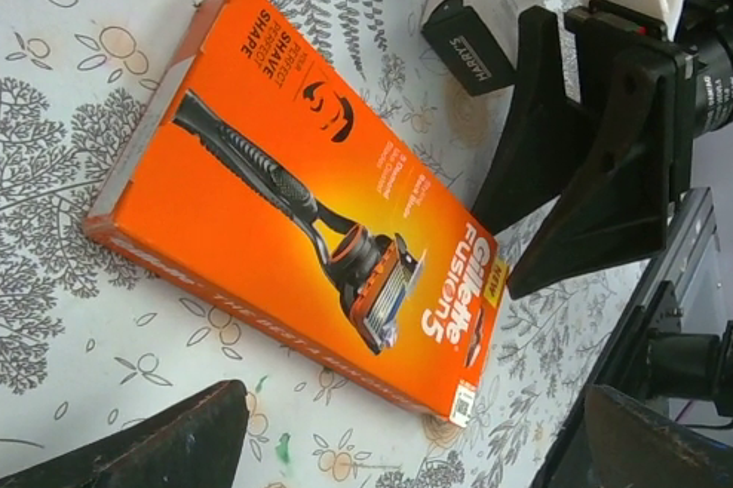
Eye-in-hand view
What's the left-right separation from the fingertips to the bright-orange cardboard razor pack, in mm? A rough figure will do. Positive means right.
Answer:
-55
Guess how far the bright-orange cardboard razor pack is from the lens. [mm] A rough figure will do.
Answer:
201
